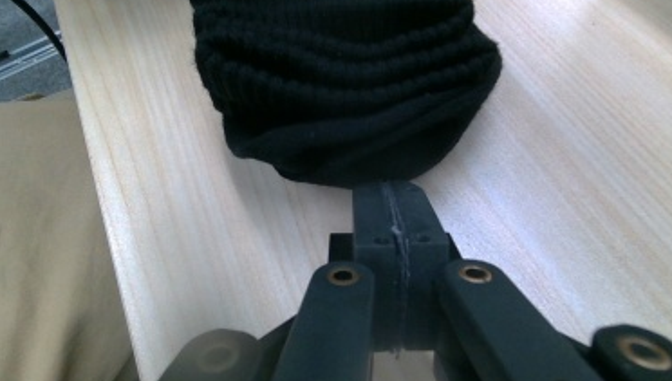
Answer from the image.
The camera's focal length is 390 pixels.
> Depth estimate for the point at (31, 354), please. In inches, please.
Its depth is about 7.5 in.
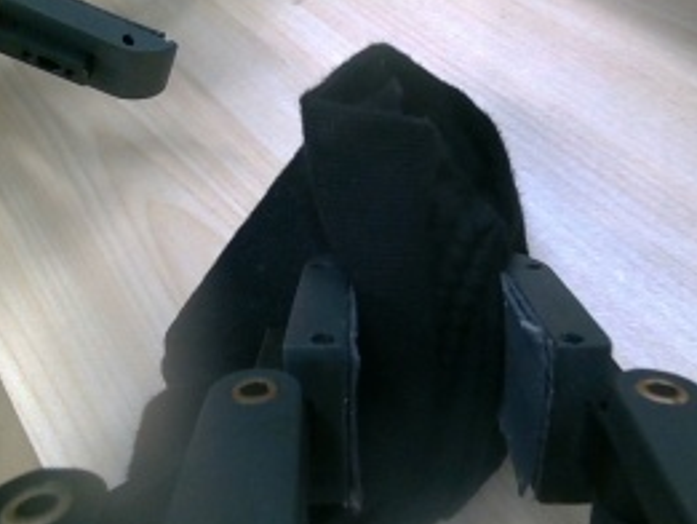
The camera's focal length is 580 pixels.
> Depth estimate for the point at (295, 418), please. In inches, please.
Its depth is about 2.5 in.
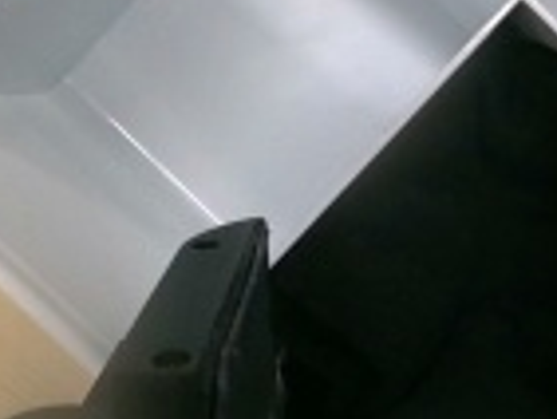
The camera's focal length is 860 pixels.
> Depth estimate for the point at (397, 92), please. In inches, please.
Its depth is about 7.2 in.
